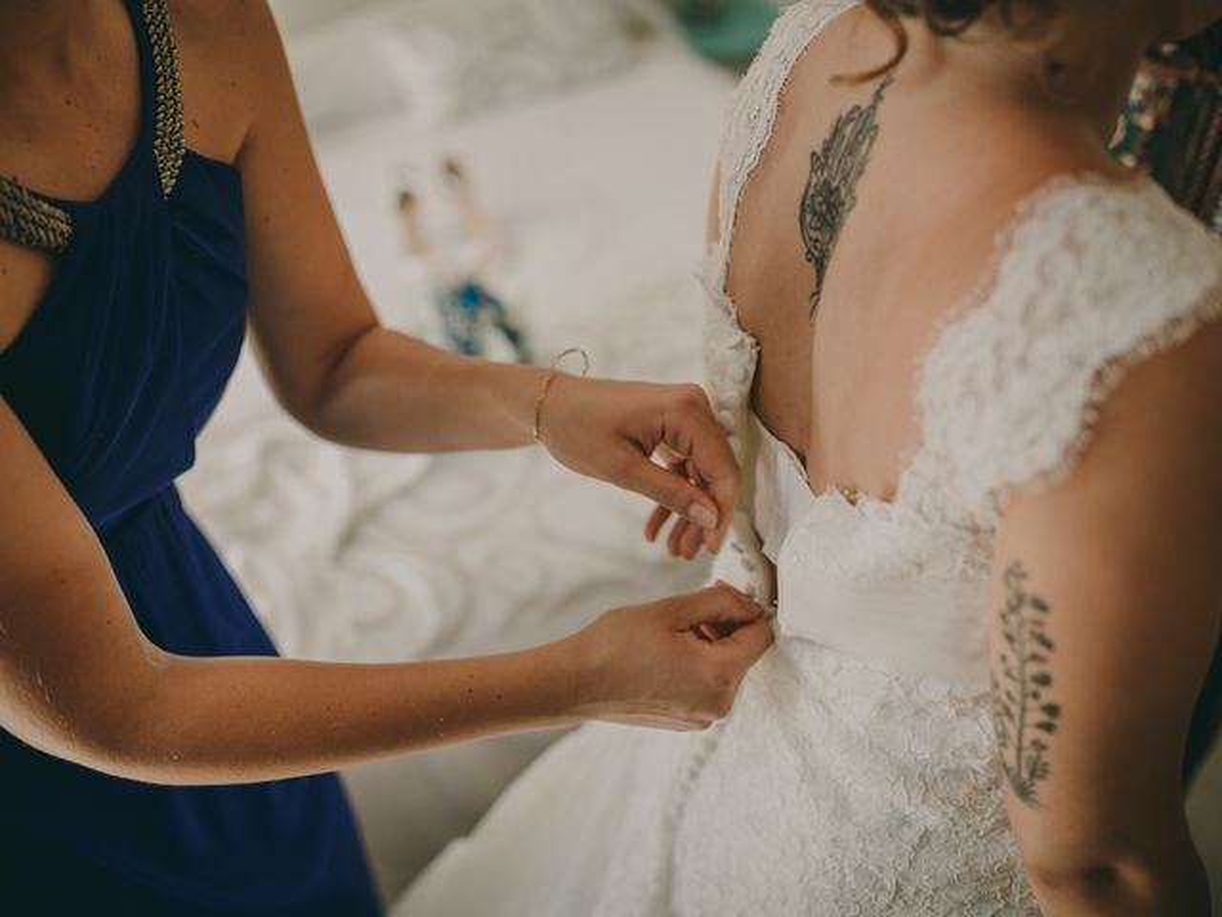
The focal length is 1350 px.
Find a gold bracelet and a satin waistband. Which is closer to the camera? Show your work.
Gold bracelet: at (552, 379), depth ~ 87.4 cm
Satin waistband: at (862, 604), depth ~ 68.9 cm
Depths: 68.9 < 87.4
Answer: satin waistband
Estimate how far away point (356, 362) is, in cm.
92.9
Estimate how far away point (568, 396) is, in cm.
86.0
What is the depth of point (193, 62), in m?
0.797
